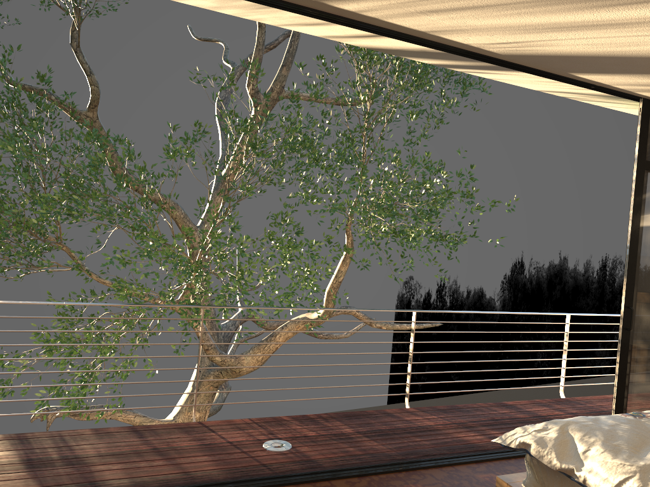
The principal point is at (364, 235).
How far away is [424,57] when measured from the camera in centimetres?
383

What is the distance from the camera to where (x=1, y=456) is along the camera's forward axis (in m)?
2.97

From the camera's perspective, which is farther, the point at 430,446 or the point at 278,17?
the point at 430,446

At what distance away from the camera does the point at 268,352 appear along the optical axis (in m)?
10.8

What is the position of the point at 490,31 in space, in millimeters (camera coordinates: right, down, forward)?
(628, -1009, 2776)

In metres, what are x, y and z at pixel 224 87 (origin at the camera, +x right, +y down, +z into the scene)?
(-1.62, -1.70, 6.49)

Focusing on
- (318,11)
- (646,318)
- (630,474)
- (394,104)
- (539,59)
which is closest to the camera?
(630,474)

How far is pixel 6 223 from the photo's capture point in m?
6.25

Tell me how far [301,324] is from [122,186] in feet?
15.6

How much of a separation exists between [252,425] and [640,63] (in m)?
3.19

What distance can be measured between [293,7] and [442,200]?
202 inches

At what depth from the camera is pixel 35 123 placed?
20.9 feet

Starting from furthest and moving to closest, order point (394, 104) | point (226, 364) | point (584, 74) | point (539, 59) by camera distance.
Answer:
point (226, 364) → point (394, 104) → point (584, 74) → point (539, 59)

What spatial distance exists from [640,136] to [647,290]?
1113 millimetres

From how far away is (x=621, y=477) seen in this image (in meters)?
2.14

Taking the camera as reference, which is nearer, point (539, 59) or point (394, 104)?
point (539, 59)

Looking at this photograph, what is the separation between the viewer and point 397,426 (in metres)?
3.97

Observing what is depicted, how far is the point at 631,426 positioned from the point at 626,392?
1674mm

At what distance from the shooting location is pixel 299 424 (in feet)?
12.6

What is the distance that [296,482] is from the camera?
2.96 m

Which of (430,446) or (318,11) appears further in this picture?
(430,446)

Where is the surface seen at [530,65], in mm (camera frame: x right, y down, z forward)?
(1030, -1047, 3463)

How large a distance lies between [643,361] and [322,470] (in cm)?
250
